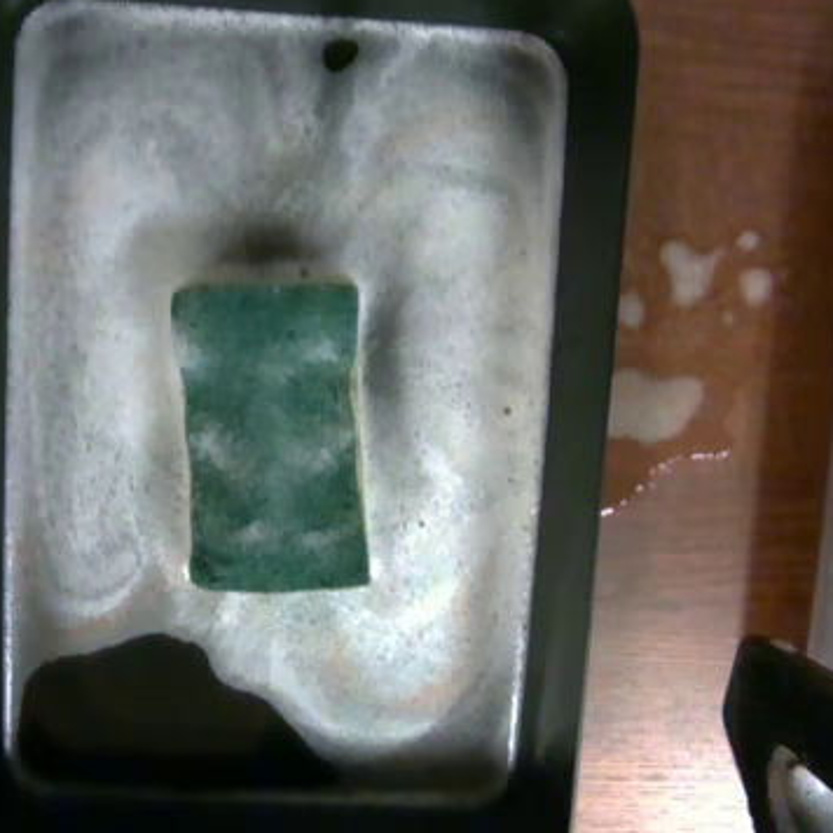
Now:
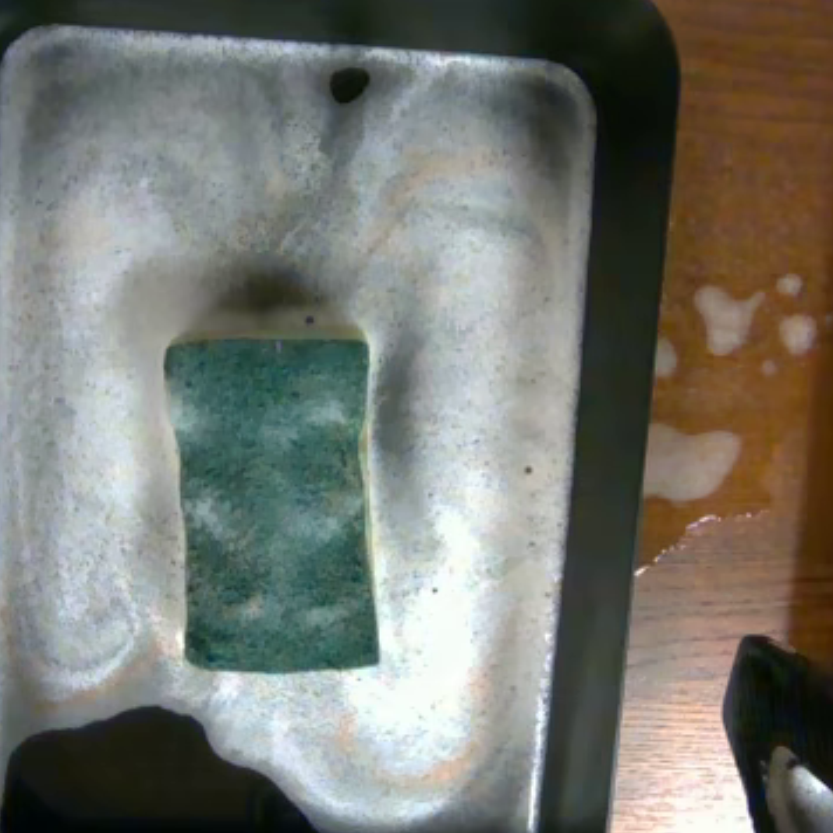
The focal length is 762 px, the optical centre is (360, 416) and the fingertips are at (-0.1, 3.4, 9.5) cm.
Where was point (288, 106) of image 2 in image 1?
[284, 74]
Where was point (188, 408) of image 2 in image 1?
[192, 347]
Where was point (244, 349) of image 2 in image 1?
[245, 292]
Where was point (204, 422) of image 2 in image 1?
[207, 360]
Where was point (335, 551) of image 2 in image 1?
[328, 479]
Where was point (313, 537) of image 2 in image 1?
[308, 466]
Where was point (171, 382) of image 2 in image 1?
[177, 324]
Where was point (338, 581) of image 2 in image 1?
[331, 508]
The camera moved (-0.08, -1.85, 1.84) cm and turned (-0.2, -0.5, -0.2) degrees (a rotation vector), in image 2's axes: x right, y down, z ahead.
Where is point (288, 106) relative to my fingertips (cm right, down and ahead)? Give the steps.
Match in image 1: (284, 74)
Lens distortion: small
With the camera's turn undone = (284, 74) rotated by (0.2, 0.5, 0.2) degrees = (292, 71)
Parallax in y = 71 - 106 = -35 px
Pixels from centre = 71 - 416 = -345 px
Depth = (focal length * move down - pixels from centre * move ahead) / parallax = (762 * (-1.85) - (-345) * 1.84) / (-35) = (-1409.7 - (-634.8)) / (-35) = -774.9 / (-35) = 22.1 cm
Right of the camera = (x - centre x) * depth / focal length = (288 - 360) * 22.1 / 762 = -2.1 cm
Down from the camera = (y - centre y) * depth / focal length = (106 - 416) * 22.1 / 762 = -9.0 cm
Offset = (right, down, depth) - fingertips = (-2.1, -9.0, 22.1) - (-0.1, 3.4, 9.5) = (-2.0, -12.4, 12.6) cm
Would closing now pinch that exact spot? no
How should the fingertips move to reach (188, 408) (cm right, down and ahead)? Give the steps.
Match in image 1: (192, 347)
Lens distortion: small
With the camera's turn undone = (192, 347) rotated by (0.2, 0.5, 0.2) degrees = (199, 344)
Parallax in y = 344 - 408 = -64 px
Pixels from centre = 344 - 416 = -72 px
Depth = (focal length * move down - pixels from centre * move ahead) / parallax = (762 * (-1.85) - (-72) * 1.84) / (-64) = (-1409.7 - (-132.48)) / (-64) = -1277.22 / (-64) = 20.0 cm
Right of the camera = (x - centre x) * depth / focal length = (188 - 360) * 20.0 / 762 = -4.5 cm
Down from the camera = (y - centre y) * depth / focal length = (408 - 416) * 20.0 / 762 = -0.2 cm
Offset = (right, down, depth) - fingertips = (-4.5, -0.2, 20.0) - (-0.1, 3.4, 9.5) = (-4.4, -3.6, 10.5) cm
Would closing now pinch that exact spot? no
